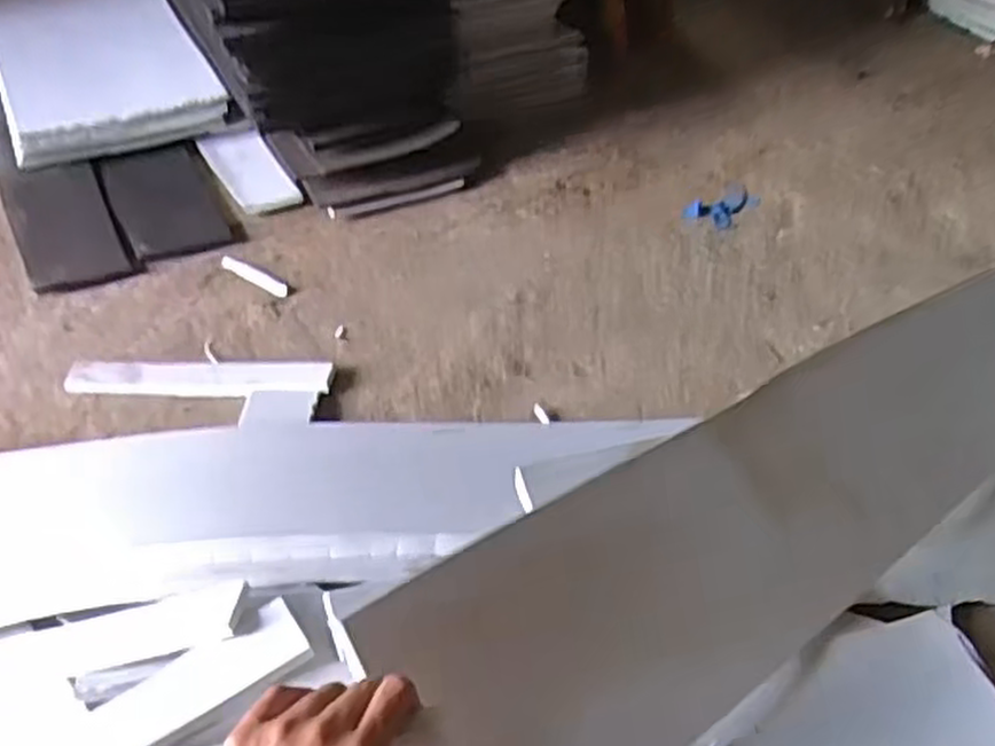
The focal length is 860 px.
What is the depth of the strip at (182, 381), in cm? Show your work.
Edges: (65, 378), (332, 378)
Physical size: about 30.1 cm
Size in the image = 332 - 65 = 267 px
Distance from the camera = focal length * physical size / size in the image = 860 * 30.1 / 267 = 97.0 cm
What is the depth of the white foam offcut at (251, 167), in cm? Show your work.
Edges: (197, 140), (303, 202)
Physical size: about 17.7 cm
Size in the image = sqrt((303 - 197)^2 + (202 - 140)^2) = 123 px
Distance from the camera = focal length * physical size / size in the image = 860 * 17.7 / 123 = 123.8 cm
